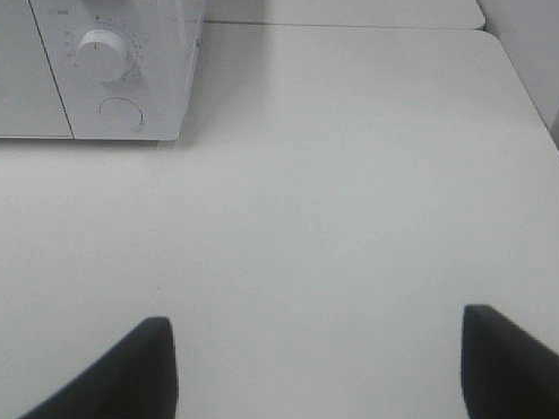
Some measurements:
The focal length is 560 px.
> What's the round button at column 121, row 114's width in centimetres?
3.5 cm
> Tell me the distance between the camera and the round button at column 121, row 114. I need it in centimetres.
48.9 cm
